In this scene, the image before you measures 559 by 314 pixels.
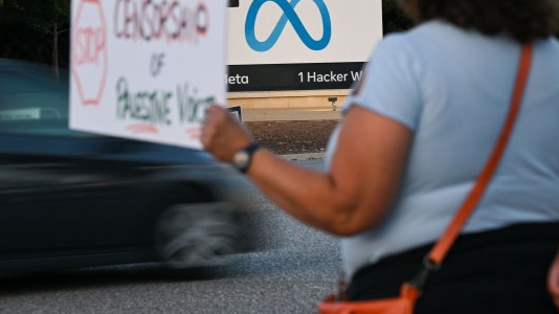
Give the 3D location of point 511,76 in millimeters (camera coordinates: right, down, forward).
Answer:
(431, -149, 2526)

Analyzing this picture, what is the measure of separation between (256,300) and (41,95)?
1.81 m

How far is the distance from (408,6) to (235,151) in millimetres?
438

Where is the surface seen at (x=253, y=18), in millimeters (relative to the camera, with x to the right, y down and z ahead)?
(-663, -3586, 34984)

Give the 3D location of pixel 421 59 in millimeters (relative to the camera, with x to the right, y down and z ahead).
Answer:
(259, -179, 2478)

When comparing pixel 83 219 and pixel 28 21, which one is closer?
pixel 83 219

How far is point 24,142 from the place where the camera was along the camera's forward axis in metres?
8.00

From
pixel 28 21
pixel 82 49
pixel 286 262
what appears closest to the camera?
pixel 82 49

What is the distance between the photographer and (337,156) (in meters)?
2.48

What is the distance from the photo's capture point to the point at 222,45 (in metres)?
2.60

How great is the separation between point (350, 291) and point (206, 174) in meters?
5.81

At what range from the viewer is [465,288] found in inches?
99.1

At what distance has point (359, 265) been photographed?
8.68 feet

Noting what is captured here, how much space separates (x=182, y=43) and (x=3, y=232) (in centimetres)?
552

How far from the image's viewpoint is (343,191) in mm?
2472

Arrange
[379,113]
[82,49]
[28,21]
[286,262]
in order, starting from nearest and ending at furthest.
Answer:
[379,113] < [82,49] < [286,262] < [28,21]

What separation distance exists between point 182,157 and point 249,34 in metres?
26.6

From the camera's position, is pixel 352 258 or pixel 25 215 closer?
pixel 352 258

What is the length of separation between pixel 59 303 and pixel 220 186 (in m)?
1.28

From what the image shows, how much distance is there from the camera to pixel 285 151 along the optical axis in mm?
23397

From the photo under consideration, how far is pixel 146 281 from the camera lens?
28.5 ft

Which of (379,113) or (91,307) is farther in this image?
(91,307)

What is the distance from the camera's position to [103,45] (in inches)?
111
